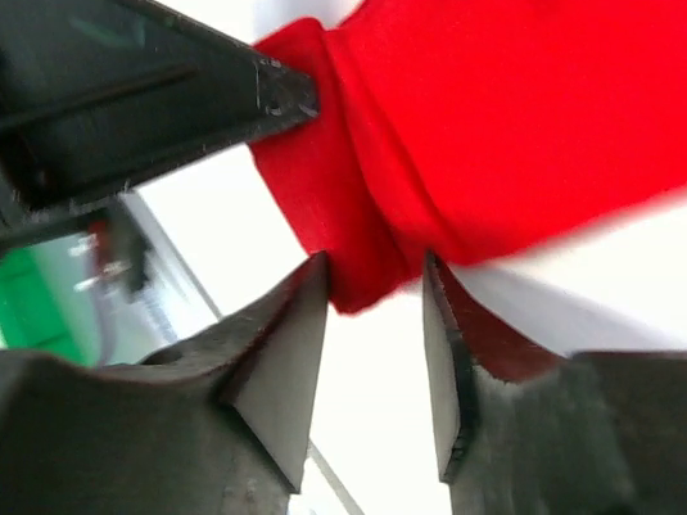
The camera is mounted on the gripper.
How far ahead along the tool axis is the red fabric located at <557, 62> from the TCP? Answer in m. Return JSON.
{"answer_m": 0.011}
How should I move, left or right, to get my gripper in line with the red fabric? Return JSON.
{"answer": "right"}
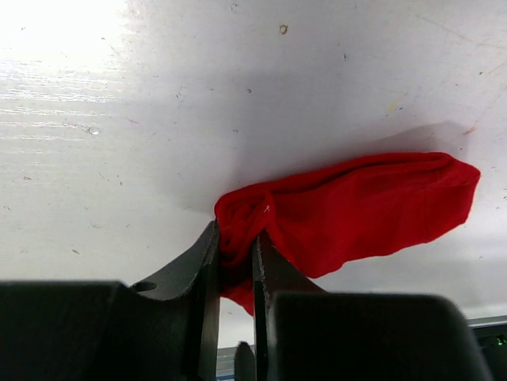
How far ahead along the tool axis is the red fabric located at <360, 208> from the TCP? Answer in m. Return JSON.
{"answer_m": 0.012}
How should I move, left or right, to get my gripper in line with the red fabric? Return JSON.
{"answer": "right"}
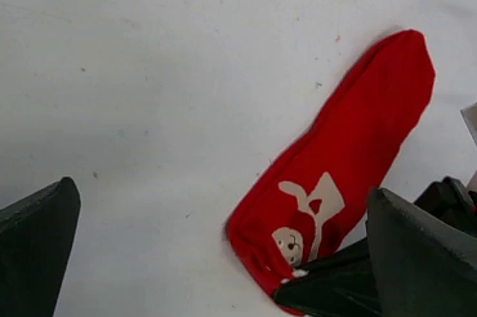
How far ahead along the tool axis is the red fabric located at <361, 126> from the TCP? Answer in m. Return JSON.
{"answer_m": 0.156}
How should I move, left or right, to get my gripper in line with the red fabric located at <361, 126>? Return JSON.
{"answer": "right"}
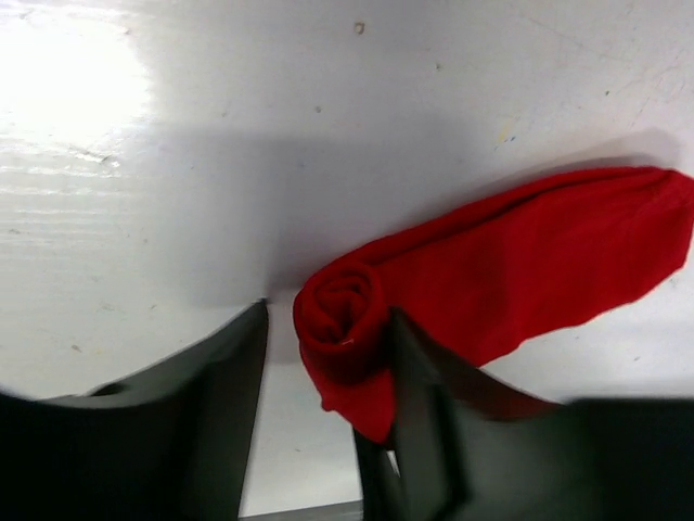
How far ahead along the tool axis is the red fabric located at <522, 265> from the TCP? Answer in m. Return JSON.
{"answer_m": 0.020}
How should I move, left or right, to get my gripper in line with the red fabric? Return JSON.
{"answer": "right"}
